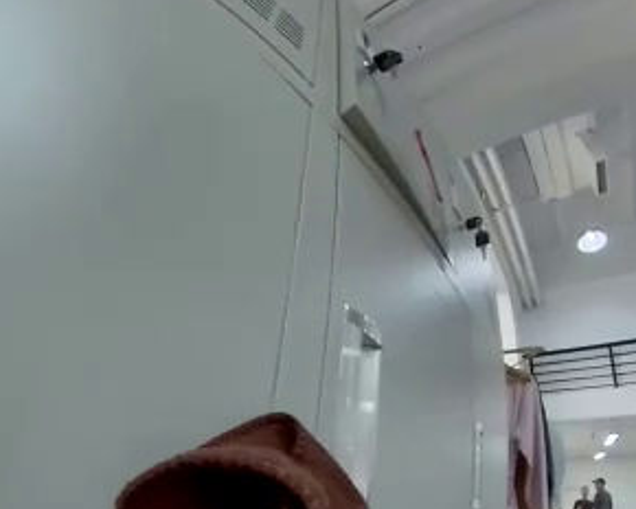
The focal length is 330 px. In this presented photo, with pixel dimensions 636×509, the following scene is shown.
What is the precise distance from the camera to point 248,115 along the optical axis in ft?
0.578

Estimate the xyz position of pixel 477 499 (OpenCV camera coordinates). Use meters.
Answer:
(0.210, 0.269, 0.321)

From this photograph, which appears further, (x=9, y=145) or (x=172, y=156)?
(x=172, y=156)

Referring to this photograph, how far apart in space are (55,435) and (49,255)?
0.164 ft

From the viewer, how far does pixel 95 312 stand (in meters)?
0.078

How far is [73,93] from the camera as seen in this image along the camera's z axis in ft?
0.326

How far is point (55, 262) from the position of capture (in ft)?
0.245

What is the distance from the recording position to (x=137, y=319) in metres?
0.088

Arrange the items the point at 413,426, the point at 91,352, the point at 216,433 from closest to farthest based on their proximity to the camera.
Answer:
the point at 91,352 → the point at 216,433 → the point at 413,426

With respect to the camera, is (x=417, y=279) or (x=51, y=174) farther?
(x=417, y=279)

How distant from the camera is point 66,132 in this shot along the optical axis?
9.2cm

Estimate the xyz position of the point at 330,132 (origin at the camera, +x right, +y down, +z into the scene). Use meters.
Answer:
(0.010, -0.087, 0.249)

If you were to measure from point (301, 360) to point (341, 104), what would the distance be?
0.758 feet

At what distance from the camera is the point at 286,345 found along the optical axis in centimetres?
13.5

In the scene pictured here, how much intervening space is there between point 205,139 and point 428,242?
271mm

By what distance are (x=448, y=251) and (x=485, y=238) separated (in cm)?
24.7

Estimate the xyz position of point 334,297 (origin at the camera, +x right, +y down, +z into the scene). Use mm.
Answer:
(9, 22, 177)

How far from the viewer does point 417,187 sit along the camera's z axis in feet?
1.206

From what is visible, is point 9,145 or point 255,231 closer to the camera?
point 9,145

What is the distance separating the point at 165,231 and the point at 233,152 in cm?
6.1

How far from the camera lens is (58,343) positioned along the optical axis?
67 millimetres

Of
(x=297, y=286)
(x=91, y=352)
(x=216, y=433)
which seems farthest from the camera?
(x=297, y=286)
